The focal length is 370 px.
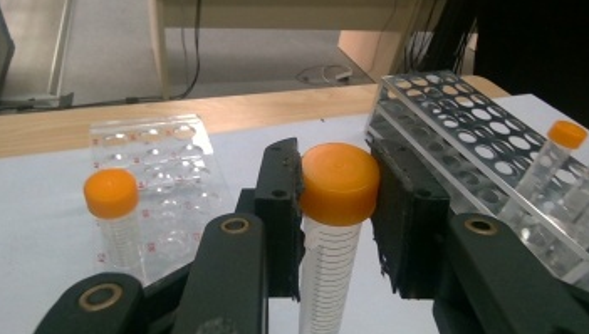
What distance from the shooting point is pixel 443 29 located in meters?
1.415

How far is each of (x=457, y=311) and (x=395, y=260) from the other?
0.017 m

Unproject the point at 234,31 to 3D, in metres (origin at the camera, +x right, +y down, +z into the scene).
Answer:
(-0.378, -0.852, 2.278)

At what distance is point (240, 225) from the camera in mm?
73

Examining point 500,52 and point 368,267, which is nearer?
point 368,267

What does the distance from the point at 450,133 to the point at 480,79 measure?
1.342 feet

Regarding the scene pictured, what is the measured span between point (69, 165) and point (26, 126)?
110mm

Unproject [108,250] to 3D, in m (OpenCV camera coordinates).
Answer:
(-0.091, 0.041, 0.177)

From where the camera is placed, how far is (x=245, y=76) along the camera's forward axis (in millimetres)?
1859

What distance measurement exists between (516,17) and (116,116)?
1.339 m

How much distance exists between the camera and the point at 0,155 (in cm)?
34.6

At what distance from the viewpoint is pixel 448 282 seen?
7.3 centimetres

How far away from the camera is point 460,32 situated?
4.650 ft

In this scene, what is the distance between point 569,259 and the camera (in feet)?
0.820

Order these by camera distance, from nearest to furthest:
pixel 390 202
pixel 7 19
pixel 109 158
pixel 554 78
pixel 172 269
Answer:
pixel 390 202
pixel 172 269
pixel 109 158
pixel 554 78
pixel 7 19

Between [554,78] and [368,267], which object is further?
[554,78]

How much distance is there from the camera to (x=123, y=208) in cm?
15.5

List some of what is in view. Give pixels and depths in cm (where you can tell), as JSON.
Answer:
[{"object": "orange cap", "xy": [339, 183], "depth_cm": 9.4}, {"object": "clear plastic rack", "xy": [151, 160]}]
